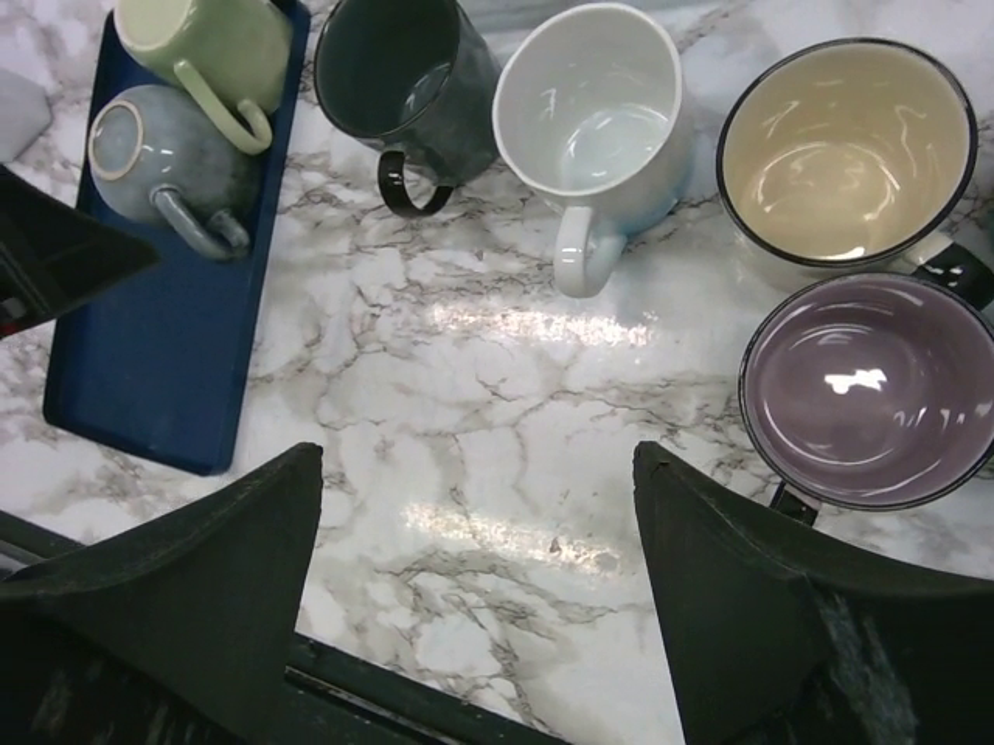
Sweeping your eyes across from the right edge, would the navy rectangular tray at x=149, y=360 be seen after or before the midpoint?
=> After.
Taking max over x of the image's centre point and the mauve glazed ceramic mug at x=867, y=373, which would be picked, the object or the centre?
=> The object.
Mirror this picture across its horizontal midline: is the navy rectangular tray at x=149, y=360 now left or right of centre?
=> Left.
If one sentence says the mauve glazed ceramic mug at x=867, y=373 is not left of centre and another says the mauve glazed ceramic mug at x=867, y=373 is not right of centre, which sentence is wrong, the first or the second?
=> The second.
